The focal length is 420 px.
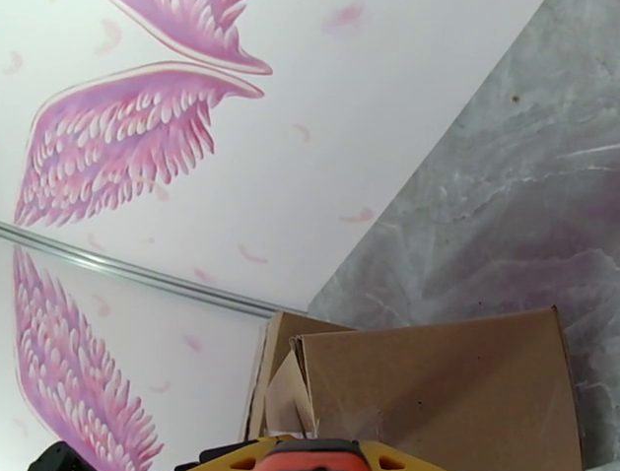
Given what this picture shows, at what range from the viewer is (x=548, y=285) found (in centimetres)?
31.1

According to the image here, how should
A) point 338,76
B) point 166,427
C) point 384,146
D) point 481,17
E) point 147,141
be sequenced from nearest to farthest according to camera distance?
point 481,17, point 338,76, point 384,146, point 147,141, point 166,427

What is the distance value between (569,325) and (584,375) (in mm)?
46

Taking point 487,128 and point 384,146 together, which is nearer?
point 487,128

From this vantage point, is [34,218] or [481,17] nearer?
[481,17]

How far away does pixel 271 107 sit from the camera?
0.59m

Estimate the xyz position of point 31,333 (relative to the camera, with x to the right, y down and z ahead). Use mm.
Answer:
(-677, 230, 809)

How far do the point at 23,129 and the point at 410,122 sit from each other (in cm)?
71.7

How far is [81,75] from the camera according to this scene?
553 millimetres

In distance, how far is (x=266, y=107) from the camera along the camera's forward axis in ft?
1.93

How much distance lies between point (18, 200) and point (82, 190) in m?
0.24

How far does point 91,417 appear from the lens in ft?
2.49

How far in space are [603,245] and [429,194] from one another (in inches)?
13.03

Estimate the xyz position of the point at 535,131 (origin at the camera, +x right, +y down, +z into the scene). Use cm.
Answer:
(23.3, -11.0, 37.4)

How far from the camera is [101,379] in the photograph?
81.7cm

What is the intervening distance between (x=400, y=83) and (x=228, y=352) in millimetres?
718

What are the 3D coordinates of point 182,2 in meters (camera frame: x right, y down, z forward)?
(-0.166, -0.306, 0.460)

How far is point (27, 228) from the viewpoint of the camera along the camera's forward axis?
2.985 ft

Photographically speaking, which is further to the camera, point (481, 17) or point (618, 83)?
point (481, 17)

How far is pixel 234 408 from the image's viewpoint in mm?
882

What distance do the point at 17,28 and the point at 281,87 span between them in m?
0.47

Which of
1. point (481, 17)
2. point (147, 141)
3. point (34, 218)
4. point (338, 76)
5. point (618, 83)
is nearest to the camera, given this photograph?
point (618, 83)

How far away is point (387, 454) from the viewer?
80mm
